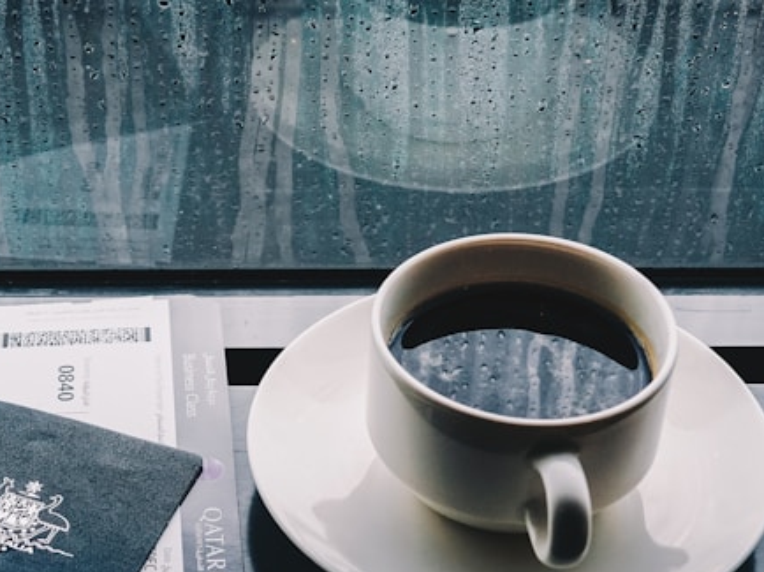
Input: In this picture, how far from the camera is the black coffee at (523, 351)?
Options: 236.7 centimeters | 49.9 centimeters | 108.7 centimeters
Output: 49.9 centimeters
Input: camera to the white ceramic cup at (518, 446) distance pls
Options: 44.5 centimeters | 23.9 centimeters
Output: 44.5 centimeters
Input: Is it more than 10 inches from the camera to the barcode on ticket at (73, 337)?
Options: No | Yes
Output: Yes
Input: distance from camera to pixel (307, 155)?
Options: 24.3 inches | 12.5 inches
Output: 24.3 inches
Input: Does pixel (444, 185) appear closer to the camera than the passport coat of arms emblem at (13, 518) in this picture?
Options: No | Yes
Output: No
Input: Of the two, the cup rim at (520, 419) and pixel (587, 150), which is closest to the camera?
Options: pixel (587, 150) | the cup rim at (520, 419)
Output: the cup rim at (520, 419)
